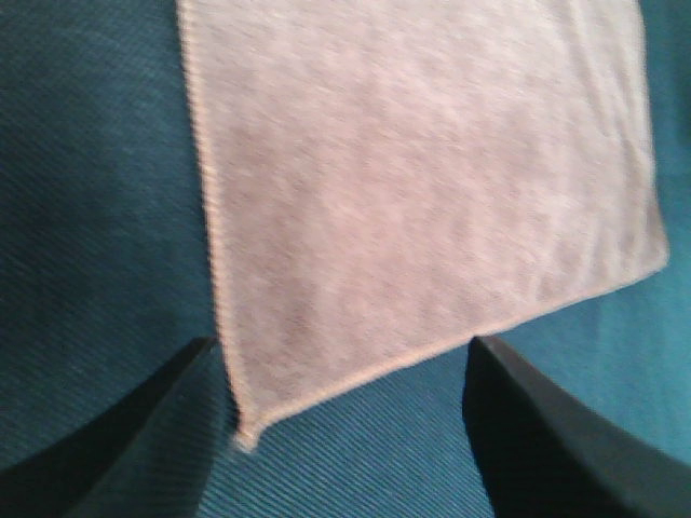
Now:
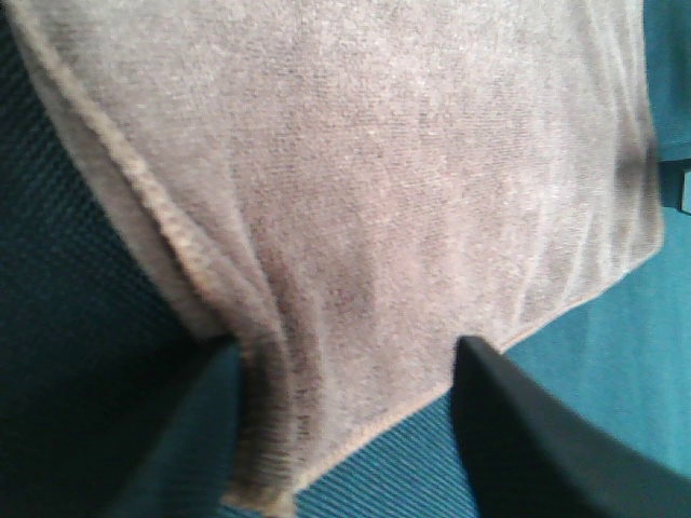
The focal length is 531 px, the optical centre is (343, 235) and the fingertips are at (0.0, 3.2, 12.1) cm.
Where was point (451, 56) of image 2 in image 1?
[474, 95]
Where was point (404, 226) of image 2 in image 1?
[439, 211]
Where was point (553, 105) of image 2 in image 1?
[559, 133]
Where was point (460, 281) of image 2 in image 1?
[483, 258]
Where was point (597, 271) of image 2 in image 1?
[607, 271]
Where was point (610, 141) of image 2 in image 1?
[614, 166]
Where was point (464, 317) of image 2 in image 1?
[487, 287]
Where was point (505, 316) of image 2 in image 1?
[523, 293]
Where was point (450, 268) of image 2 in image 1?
[475, 247]
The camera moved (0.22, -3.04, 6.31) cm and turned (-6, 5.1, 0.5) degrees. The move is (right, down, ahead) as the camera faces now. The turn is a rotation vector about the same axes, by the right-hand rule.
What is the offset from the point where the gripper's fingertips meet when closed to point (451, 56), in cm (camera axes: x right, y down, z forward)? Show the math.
Same point in image 1: (474, 95)
Lens distortion: small
With the camera's turn undone = (474, 95) rotated by (6, -5.1, -0.5) degrees = (427, 36)
Shift in x = 427 - 451 = -24 px
Pixels from centre = 427 - 343 = 84 px
Depth = (focal length · move right - pixels from centre · move ahead) / shift = (531 · 0.22 - 84 · 6.31) / (-24) = (116.82 - 530.04) / (-24) = -413.22 / (-24) = 17.2 cm
Right of the camera = (x - centre x) · depth / focal length = (451 - 343) · 17.2 / 531 = 3.5 cm
Down from the camera = (y - centre y) · depth / focal length = (56 - 235) · 17.2 / 531 = -5.8 cm
From the fingertips = (right, down, depth) - fingertips = (3.5, -5.8, 17.2) - (0.0, 3.2, 12.1) = (3.5, -9.0, 5.1) cm
Would the fingertips close on that exact spot? no
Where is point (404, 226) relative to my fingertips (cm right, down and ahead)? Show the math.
Same point in image 1: (439, 211)
Lens distortion: small
With the camera's turn undone = (439, 211) rotated by (6, -5.1, -0.5) degrees = (391, 155)
Shift in y = 155 - 226 = -71 px
Pixels from centre = 155 - 235 = -80 px
Depth = (focal length · move down - pixels from centre · move ahead) / shift = (531 · (-3.04) - (-80) · 6.31) / (-71) = (-1614.24 - (-504.8)) / (-71) = -1109.44 / (-71) = 15.6 cm
Right of the camera = (x - centre x) · depth / focal length = (404 - 343) · 15.6 / 531 = 1.8 cm
Down from the camera = (y - centre y) · depth / focal length = (226 - 235) · 15.6 / 531 = -0.3 cm
From the fingertips = (right, down, depth) - fingertips = (1.8, -0.3, 15.6) - (0.0, 3.2, 12.1) = (1.8, -3.5, 3.5) cm
Would the fingertips close on that exact spot? no
